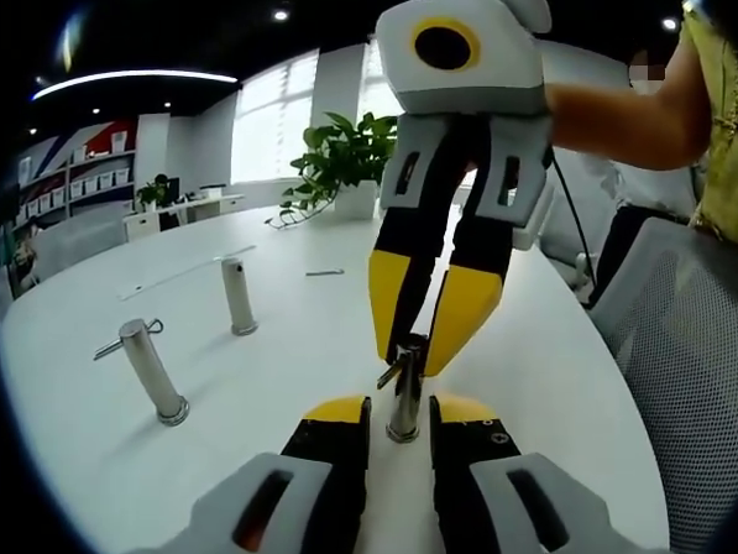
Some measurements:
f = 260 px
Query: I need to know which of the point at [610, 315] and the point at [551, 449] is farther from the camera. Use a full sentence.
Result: Checking the point at [610, 315] against the point at [551, 449], the farther from the camera turns out to be the point at [610, 315].
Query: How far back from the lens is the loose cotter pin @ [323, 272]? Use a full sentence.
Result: Measured from the camera, the loose cotter pin @ [323, 272] is 358 mm away.
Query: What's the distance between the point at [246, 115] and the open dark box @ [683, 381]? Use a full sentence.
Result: I can't answer that: there isn't an open dark box in the photo.
